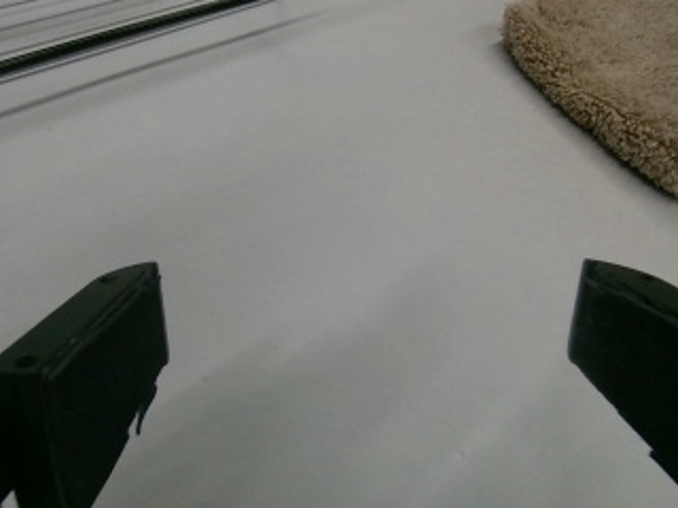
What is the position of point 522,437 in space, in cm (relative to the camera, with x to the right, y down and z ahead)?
(5.1, 5.1, 12.9)

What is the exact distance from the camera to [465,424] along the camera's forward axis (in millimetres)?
129

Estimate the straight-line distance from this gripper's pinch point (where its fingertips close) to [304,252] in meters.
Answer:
0.045

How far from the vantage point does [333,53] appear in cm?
22.3

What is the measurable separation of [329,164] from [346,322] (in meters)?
0.068

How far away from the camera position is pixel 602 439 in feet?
0.434

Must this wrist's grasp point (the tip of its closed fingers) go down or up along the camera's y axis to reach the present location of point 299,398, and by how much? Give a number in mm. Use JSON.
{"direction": "down", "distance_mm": 33}

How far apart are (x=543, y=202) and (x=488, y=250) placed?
3.8 cm

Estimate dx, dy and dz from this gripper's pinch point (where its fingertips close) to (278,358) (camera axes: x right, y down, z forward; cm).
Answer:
(-2.3, 2.3, 1.9)

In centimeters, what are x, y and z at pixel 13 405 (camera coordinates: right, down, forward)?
(-4.0, 1.9, 5.5)

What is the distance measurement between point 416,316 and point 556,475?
0.056m

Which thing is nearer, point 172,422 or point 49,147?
point 172,422

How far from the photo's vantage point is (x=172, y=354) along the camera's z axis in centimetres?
12.8

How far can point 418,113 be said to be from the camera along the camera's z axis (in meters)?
0.205

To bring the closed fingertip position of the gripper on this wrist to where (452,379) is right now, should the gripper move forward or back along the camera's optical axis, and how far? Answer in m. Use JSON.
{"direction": "forward", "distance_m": 0.022}

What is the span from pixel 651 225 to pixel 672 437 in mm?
138

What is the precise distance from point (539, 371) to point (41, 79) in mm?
219

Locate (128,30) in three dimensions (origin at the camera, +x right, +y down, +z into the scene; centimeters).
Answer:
(-9.9, -10.5, 21.0)

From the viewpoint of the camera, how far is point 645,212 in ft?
0.618

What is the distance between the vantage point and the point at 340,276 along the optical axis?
0.496ft

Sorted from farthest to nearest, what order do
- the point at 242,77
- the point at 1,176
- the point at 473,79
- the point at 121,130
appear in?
the point at 473,79 → the point at 242,77 → the point at 121,130 → the point at 1,176

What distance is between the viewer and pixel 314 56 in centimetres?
22.0

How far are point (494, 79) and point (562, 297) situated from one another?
0.403ft

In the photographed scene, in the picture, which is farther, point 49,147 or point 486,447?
point 49,147

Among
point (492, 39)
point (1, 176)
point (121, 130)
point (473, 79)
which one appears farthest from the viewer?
point (492, 39)

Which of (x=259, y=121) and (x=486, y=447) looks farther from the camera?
(x=259, y=121)

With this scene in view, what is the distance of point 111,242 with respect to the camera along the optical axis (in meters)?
0.146
